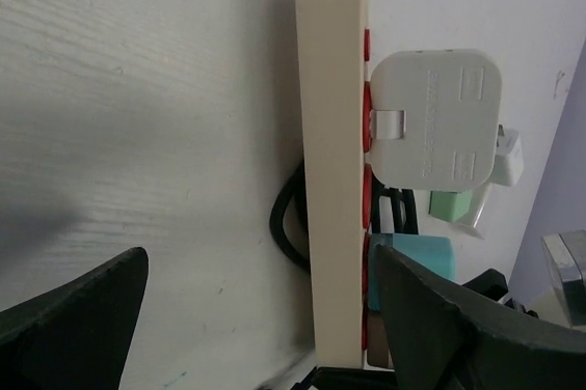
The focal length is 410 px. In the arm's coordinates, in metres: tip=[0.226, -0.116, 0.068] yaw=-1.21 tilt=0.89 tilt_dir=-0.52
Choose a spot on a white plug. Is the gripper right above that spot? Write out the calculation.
White plug: pixel (508, 165)
Spot straight below the gripper: (173, 204)
Error right in the image: about 0.316 m
Error up in the image: about -0.032 m (as if seen from straight overhead; perspective puts the point's pixel above the landing spot)
Image right, in the arm's axes = (cos(yaw), sin(yaw)) = (cos(-1.21), sin(-1.21)) = (0.353, -0.936)
Image up, in the arm's axes = (-sin(yaw), cos(yaw)) = (0.936, 0.353)
Move = error right * image right + error up * image up = 0.316 * (0.353, -0.936) + (-0.032) * (0.936, 0.353) = (0.082, -0.307) m
Goal = tip + move = (0.226, -0.116) + (0.082, -0.307) = (0.308, -0.423) m
Distance to move = sqrt(0.082^2 + (-0.307)^2) = 0.318 m
Lined up (within 0.02 m)? 0.318 >= 0.02, so no
